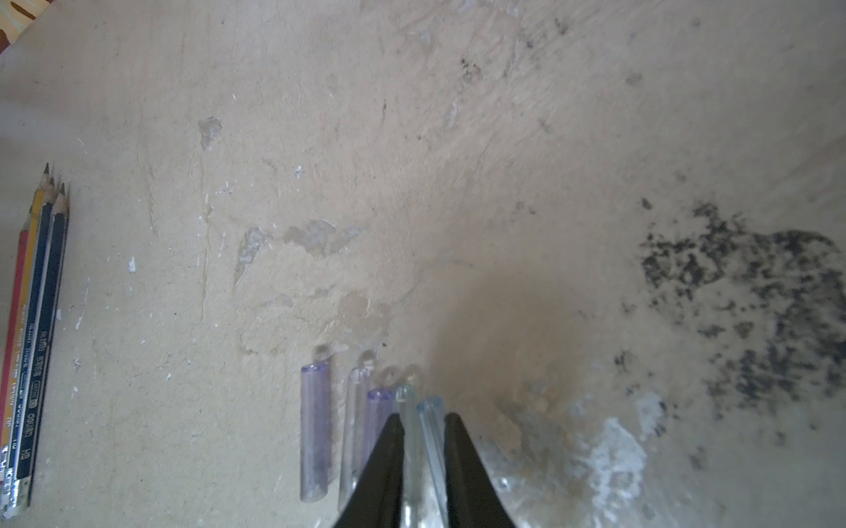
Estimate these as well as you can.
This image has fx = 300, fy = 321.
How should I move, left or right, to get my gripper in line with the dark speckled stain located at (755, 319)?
Right
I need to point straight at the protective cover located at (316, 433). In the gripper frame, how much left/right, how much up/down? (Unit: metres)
Left 0.045 metres, down 0.027 metres
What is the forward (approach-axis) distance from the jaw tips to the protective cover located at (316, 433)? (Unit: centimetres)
1.8 centimetres
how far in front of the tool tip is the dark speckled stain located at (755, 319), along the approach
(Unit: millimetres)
8 millimetres
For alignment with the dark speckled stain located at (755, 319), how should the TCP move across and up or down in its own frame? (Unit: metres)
Right 0.097 metres, up 0.036 metres
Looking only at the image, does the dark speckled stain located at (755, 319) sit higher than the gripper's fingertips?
Yes
